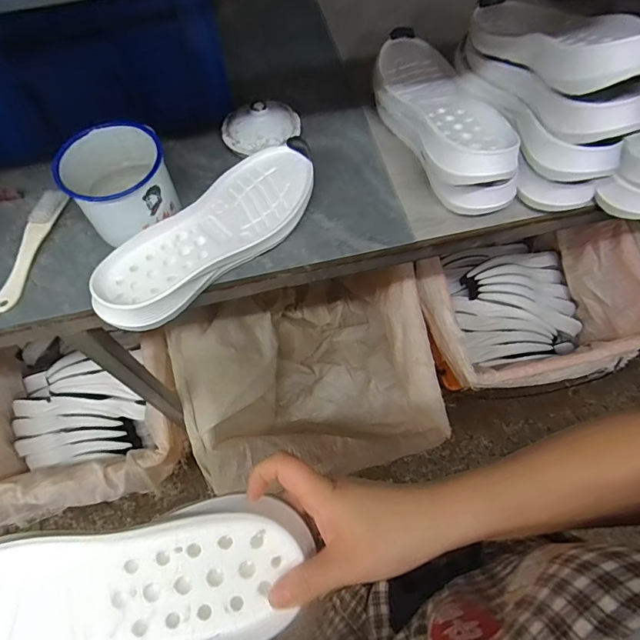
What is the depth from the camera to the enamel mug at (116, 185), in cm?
49.6
